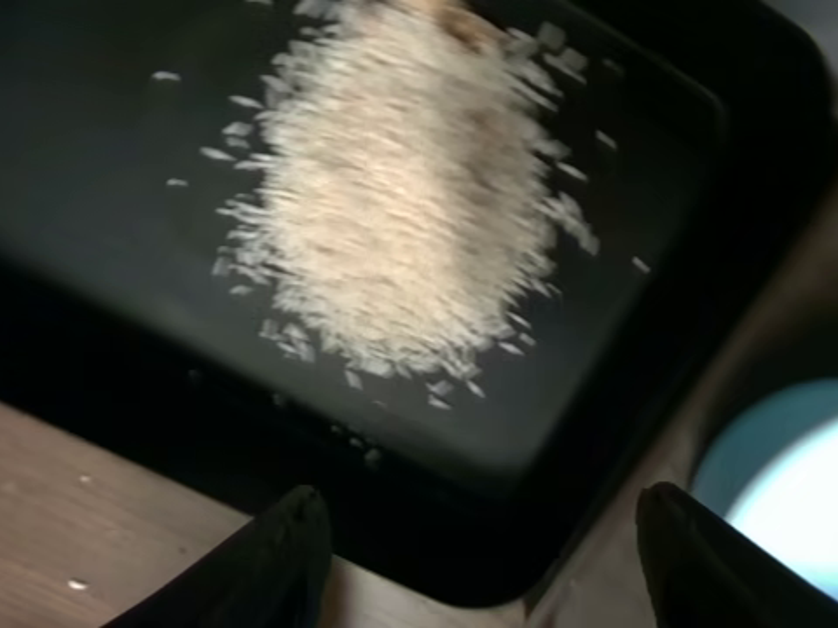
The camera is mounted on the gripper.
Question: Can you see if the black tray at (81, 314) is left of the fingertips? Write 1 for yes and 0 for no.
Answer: 1

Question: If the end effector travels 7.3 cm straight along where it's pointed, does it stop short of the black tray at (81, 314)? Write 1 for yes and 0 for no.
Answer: 1

